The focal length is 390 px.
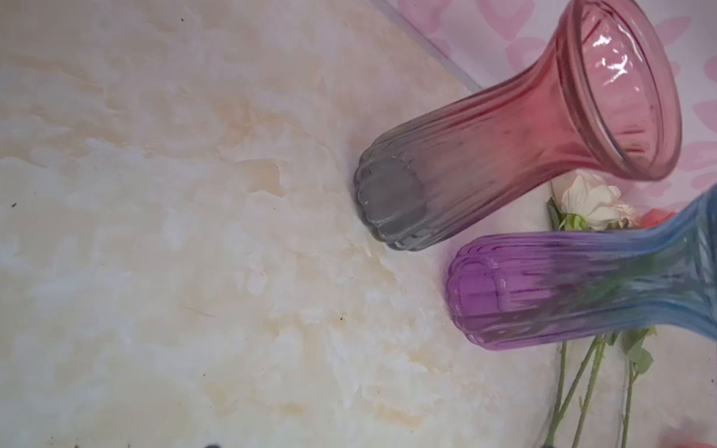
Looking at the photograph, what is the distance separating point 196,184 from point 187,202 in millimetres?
14

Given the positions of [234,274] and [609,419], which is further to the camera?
[609,419]

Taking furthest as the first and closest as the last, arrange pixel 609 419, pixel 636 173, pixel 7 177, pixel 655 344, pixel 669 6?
pixel 655 344 → pixel 609 419 → pixel 669 6 → pixel 7 177 → pixel 636 173

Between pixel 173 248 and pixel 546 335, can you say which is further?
pixel 546 335

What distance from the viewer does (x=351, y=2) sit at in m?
0.402

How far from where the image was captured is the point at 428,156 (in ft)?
0.923

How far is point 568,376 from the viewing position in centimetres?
45.2

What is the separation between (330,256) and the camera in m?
0.330

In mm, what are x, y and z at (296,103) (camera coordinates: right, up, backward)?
(-53, 96, -345)

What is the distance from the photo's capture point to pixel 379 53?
0.407 m

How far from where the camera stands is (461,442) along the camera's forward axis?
0.357m

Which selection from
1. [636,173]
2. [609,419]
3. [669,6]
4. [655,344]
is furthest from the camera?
[655,344]

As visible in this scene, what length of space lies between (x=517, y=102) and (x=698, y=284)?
5.43 inches

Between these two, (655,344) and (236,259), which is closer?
(236,259)

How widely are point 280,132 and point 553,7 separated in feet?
0.988

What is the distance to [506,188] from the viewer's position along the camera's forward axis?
0.854 ft

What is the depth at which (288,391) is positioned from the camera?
290 mm

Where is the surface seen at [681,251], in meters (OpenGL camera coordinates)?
(0.188, -0.015, -0.216)

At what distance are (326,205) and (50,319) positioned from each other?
19.7cm

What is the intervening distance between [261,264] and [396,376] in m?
0.150

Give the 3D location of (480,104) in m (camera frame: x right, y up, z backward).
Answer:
(0.077, 0.069, -0.245)

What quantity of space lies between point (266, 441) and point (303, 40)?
314 mm

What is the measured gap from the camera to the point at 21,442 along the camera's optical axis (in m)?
0.216
